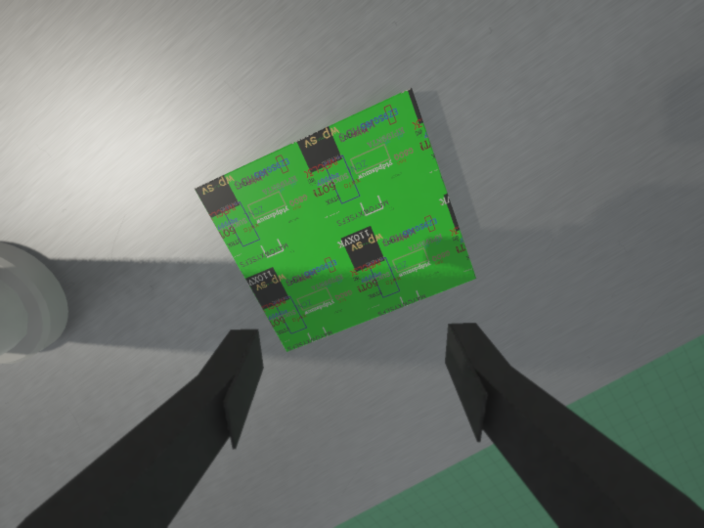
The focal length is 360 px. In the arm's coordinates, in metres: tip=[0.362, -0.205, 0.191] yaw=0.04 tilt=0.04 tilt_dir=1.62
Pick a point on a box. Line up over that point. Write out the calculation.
Box: at (342, 223)
Where the gripper would land: (351, 248)
Error right in the picture ≈ -0.005 m
Error up in the picture ≈ 0.016 m
Picture right, in the arm's axes = (cos(yaw), sin(yaw)) = (cos(0.04), sin(0.04)) = (0.999, 0.040)
Picture up, in the arm's axes = (-sin(yaw), cos(yaw)) = (-0.040, 0.999)
Move = error right · picture right + error up · picture up = -0.005 · (0.999, 0.040) + 0.016 · (-0.040, 0.999) = (-0.006, 0.016) m
New position = tip + move = (0.362, -0.205) + (-0.006, 0.016) = (0.356, -0.189) m
Distance to move = √((-0.006)² + 0.016²) = 0.017 m
Lined up already (within 0.02 m)? 0.017 < 0.02, so yes
